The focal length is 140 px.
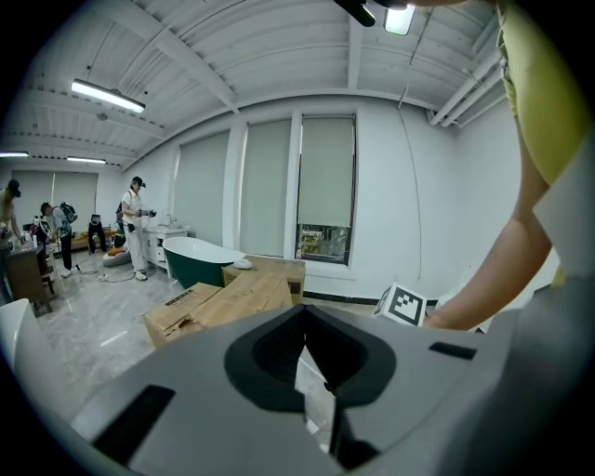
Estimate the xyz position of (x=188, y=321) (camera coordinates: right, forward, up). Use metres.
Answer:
(-0.453, 0.430, -0.342)

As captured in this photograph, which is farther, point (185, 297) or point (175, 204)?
point (175, 204)

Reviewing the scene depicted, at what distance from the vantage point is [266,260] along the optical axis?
5.030ft

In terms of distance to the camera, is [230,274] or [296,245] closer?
[230,274]

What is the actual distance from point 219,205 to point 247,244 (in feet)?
2.621

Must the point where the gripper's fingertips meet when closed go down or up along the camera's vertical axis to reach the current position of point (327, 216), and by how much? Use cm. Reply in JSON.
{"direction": "up", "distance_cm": 33.6}

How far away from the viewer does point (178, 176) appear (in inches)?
87.82

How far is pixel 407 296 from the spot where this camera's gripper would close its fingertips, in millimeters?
185

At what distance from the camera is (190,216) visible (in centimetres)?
223.7

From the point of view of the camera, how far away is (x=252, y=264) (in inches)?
54.16

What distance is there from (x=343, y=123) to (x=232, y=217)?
2069 mm

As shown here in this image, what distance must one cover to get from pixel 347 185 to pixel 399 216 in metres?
0.760

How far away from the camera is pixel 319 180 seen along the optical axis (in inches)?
71.07

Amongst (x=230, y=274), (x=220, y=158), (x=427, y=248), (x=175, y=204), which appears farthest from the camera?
(x=175, y=204)

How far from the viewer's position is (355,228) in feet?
5.282

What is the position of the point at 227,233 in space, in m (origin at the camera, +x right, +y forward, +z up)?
(-1.073, 1.939, 0.049)

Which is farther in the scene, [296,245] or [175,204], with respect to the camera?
[175,204]

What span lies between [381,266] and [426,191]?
1.113m

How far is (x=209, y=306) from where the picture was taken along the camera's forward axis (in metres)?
0.493

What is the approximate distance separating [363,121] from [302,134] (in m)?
0.842

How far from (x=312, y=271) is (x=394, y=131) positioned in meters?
2.126

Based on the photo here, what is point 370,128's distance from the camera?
1.408m

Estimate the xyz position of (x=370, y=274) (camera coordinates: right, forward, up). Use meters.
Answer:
(0.885, 1.627, -0.473)

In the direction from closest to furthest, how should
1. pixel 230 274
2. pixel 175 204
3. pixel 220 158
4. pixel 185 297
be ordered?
pixel 185 297, pixel 230 274, pixel 220 158, pixel 175 204

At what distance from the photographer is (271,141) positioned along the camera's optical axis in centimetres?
179.6

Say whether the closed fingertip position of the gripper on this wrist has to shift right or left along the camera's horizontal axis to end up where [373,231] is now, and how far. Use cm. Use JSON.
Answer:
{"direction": "right", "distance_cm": 86.6}

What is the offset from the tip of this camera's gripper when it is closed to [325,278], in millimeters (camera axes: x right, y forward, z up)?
(322, 1626, -475)
